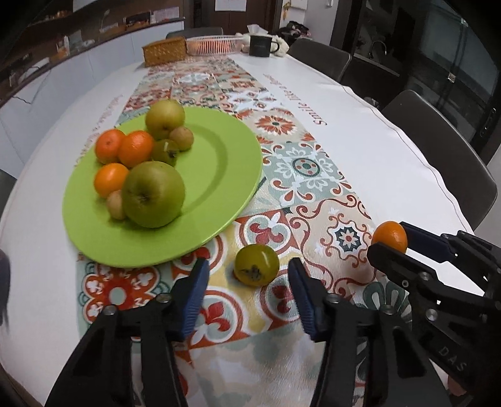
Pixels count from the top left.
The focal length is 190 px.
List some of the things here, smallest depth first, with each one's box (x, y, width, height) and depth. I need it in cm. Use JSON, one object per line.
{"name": "orange tangerine", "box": [371, 221, 37, 32], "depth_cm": 10.7}
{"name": "small green tomato", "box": [234, 244, 46, 43], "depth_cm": 11.4}
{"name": "green apple", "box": [122, 161, 63, 67], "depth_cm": 11.5}
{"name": "orange tangerine", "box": [94, 163, 35, 35], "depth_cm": 13.8}
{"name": "orange tangerine", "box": [118, 131, 36, 37], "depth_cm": 15.7}
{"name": "orange tangerine", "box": [95, 129, 31, 35], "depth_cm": 15.7}
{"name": "green apple", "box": [152, 139, 28, 28], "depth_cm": 16.4}
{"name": "green plate", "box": [63, 107, 199, 160], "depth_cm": 17.4}
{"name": "green apple", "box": [168, 126, 26, 25], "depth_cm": 17.7}
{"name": "green apple", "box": [145, 99, 40, 41], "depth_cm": 17.8}

